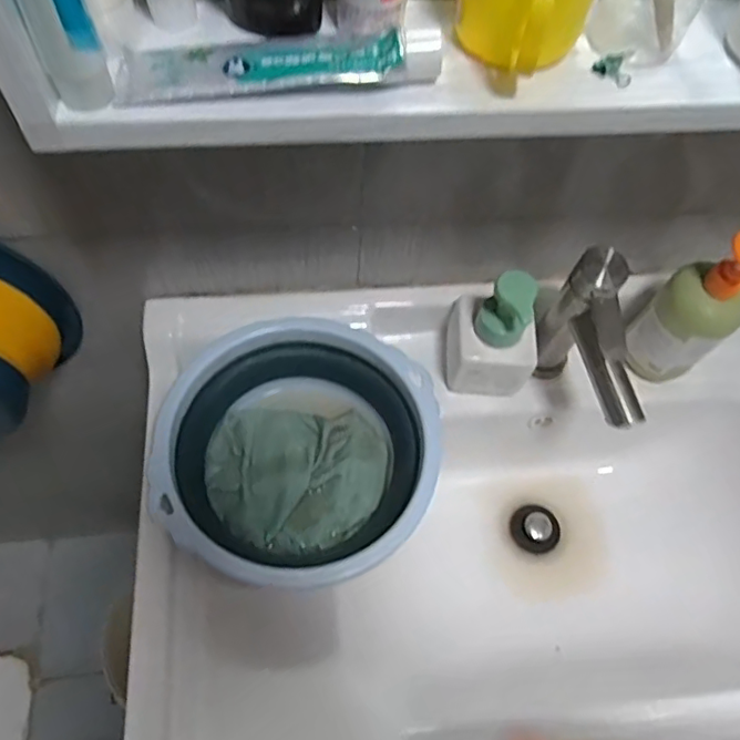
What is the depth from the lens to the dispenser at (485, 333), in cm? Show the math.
Opposite edges: (507, 271), (507, 396)
Physical span parallel to the image plane ≈ 11.9 cm
Span in pixels = 396 - 271 = 125 px
Focal length ≈ 630 px
Distance = focal length * physical span / span in pixels = 630 * 11.9 / 125 = 60.0 cm
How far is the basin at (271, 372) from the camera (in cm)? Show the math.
Opposite edges: (147, 456), (439, 456)
Physical span parallel to the image plane ≈ 25.9 cm
Span in pixels = 439 - 147 = 292 px
Distance = focal length * physical span / span in pixels = 630 * 25.9 / 292 = 55.9 cm
